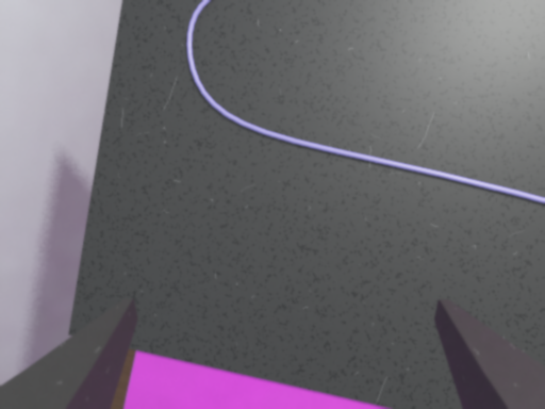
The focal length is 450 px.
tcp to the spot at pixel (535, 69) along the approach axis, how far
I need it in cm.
About 24.8 centimeters.
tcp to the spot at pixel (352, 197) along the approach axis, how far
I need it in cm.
About 21.5 centimeters.
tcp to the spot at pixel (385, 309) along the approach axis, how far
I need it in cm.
About 17.0 centimeters.
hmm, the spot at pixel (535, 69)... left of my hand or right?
Right, no doubt.
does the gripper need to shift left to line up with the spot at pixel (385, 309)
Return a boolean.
False
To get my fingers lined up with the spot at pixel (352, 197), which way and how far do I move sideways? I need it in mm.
Approximately 56 millimeters right.
